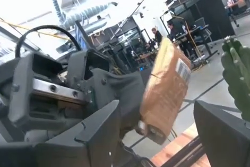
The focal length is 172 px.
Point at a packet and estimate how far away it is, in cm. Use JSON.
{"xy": [166, 85], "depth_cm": 13.1}
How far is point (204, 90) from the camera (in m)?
3.24
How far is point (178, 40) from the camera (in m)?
5.09
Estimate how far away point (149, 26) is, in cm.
528.9
